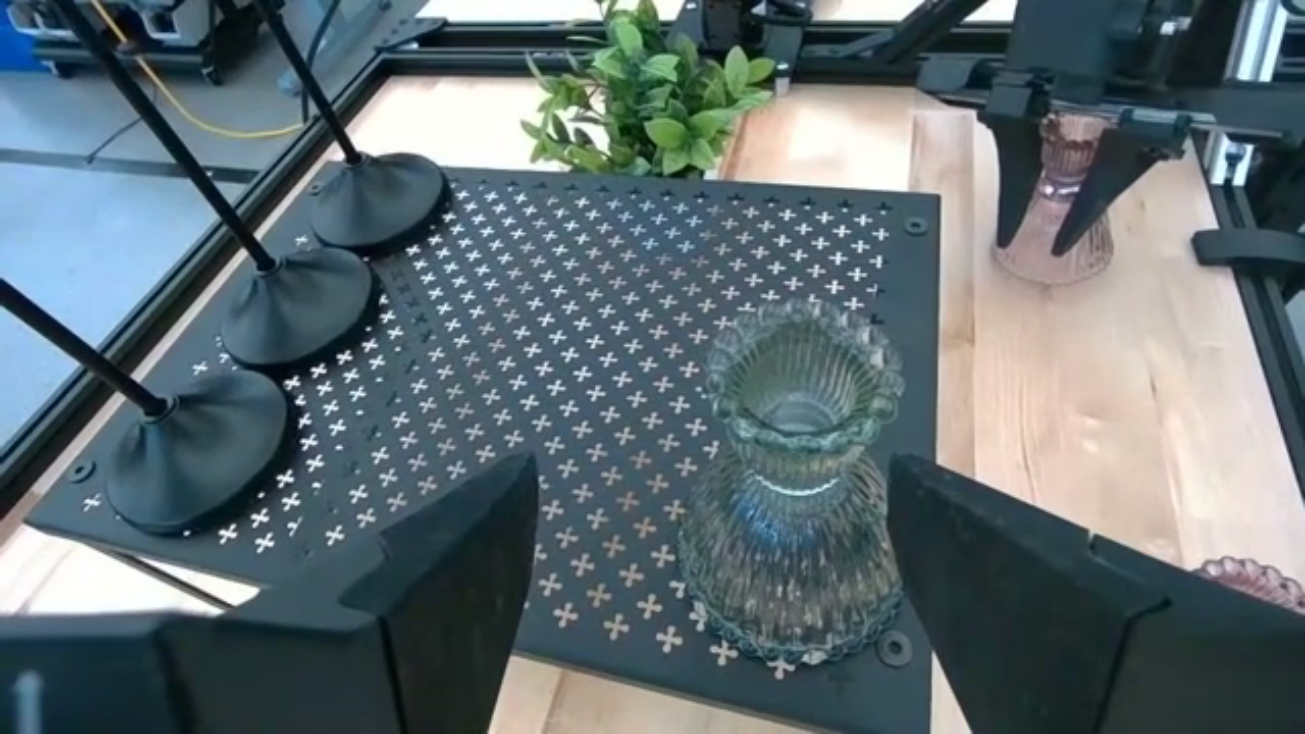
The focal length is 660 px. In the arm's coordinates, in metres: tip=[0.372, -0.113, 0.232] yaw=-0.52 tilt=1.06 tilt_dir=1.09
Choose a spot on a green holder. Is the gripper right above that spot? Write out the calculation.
Green holder: at (792, 480)
Where the gripper would land: (724, 671)
Offset right in the image ≈ 0.016 m
Offset up in the image ≈ 0.020 m
Image right, in the arm's axes = (cos(yaw), sin(yaw)) = (cos(-0.52), sin(-0.52)) = (0.868, -0.497)
Image up, in the arm's axes = (-sin(yaw), cos(yaw)) = (0.497, 0.868)
Move = offset right * image right + offset up * image up = 0.016 * (0.868, -0.497) + 0.020 * (0.497, 0.868) = (0.024, 0.009) m
New position = tip + move = (0.372, -0.113) + (0.024, 0.009) = (0.396, -0.104) m
Distance to move = sqrt(0.024^2 + 0.009^2) = 0.026 m
Lined up (within 0.02 m)? 0.026 >= 0.02, so no
